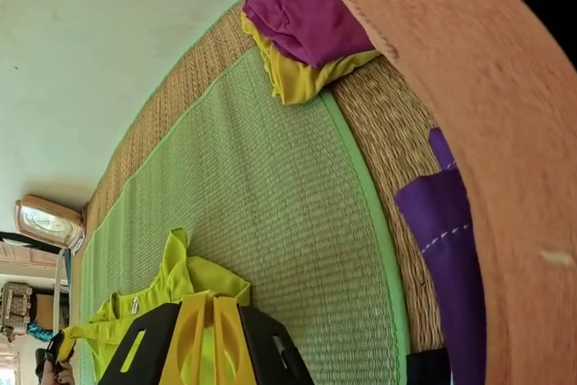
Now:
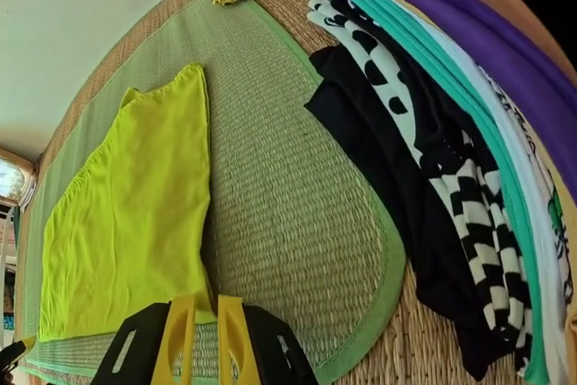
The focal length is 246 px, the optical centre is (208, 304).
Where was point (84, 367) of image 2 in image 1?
out of view
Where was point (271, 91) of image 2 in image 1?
[348, 378]
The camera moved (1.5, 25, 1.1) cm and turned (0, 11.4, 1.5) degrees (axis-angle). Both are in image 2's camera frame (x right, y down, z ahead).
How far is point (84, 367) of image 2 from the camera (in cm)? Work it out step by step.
Same point in image 1: out of view, so can't triangulate
Depth ≈ 36.2 cm
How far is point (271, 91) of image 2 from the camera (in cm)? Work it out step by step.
Same point in image 1: (348, 378)
Lens distortion: too large to triangulate
Depth ≈ 17.2 cm
